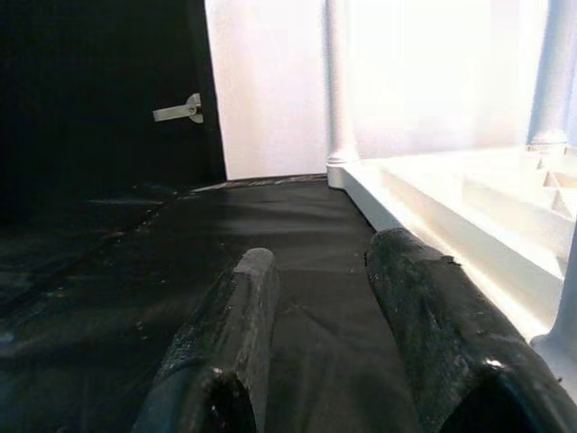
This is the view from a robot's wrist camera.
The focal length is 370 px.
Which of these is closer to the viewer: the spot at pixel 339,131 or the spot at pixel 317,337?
spot at pixel 317,337

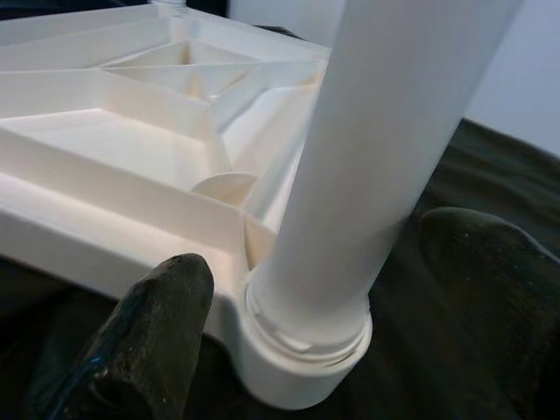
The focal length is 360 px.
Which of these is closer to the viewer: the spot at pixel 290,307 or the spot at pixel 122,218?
spot at pixel 290,307

